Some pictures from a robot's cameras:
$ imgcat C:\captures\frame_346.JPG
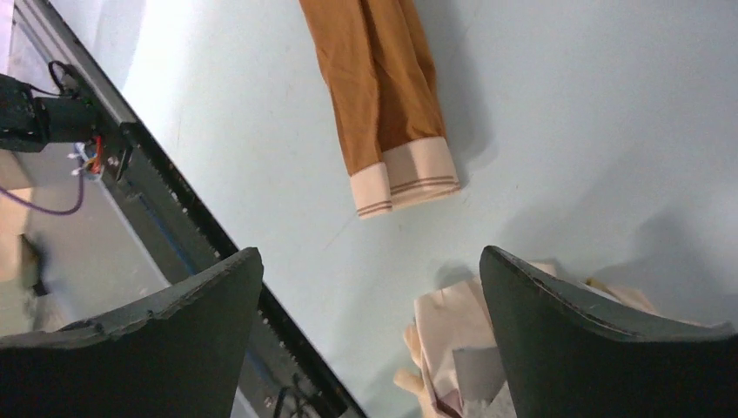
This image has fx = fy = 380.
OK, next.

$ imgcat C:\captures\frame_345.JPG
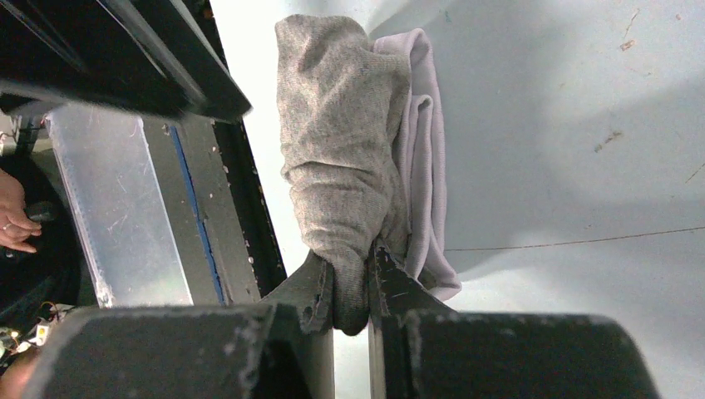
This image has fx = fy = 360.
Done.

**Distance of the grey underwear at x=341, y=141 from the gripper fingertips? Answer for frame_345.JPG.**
5.2 centimetres

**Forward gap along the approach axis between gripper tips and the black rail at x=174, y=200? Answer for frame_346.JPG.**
23.7 centimetres

